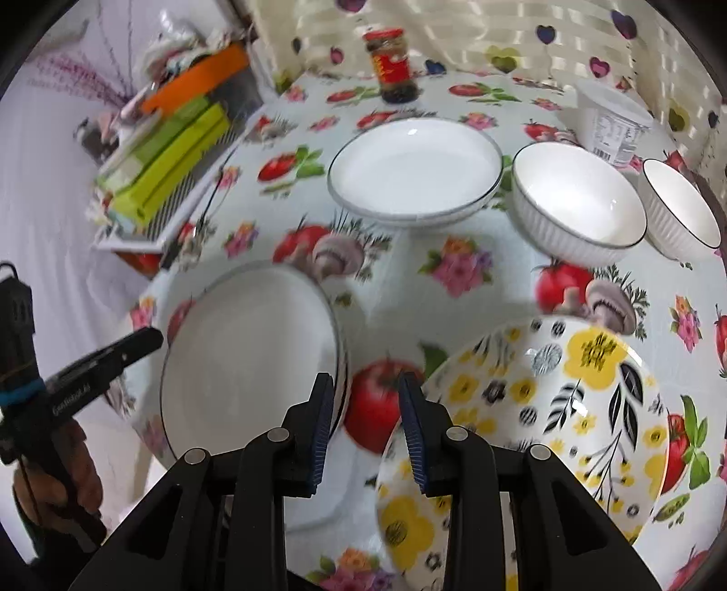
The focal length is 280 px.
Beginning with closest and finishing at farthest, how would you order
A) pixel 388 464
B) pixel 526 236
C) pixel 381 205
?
pixel 388 464 < pixel 526 236 < pixel 381 205

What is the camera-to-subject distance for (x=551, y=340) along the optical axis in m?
0.132

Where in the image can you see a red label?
[392, 63]

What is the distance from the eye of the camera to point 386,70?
0.312 m

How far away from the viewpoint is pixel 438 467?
69mm

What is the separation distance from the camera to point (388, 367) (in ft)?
0.637

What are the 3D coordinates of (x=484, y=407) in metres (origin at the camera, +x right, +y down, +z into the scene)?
(0.075, 0.061, 0.153)

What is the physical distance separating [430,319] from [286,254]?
15.6 centimetres

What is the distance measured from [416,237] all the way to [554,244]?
0.118 m

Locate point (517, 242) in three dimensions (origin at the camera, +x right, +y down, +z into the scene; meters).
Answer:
(0.131, -0.056, 0.207)

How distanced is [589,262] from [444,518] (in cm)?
19.4

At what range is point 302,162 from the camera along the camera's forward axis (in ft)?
1.132

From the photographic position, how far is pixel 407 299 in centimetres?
21.3

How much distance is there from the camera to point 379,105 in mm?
381

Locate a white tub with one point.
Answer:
(613, 127)

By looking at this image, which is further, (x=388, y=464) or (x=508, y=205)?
(x=508, y=205)

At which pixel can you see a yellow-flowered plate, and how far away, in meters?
[545, 418], 0.140 meters

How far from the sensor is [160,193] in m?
0.378

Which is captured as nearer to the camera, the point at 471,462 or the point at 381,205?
the point at 471,462

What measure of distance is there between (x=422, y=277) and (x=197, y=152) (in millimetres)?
513
